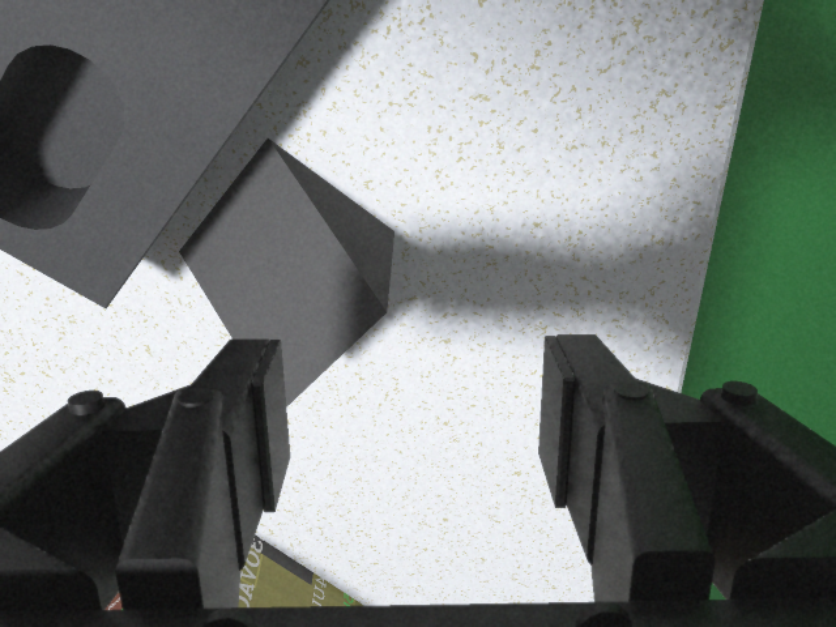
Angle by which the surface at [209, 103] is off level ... 0 degrees
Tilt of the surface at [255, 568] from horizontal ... 90 degrees
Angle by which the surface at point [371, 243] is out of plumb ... 0 degrees
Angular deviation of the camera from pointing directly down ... 37 degrees
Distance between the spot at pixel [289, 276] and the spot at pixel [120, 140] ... 5cm
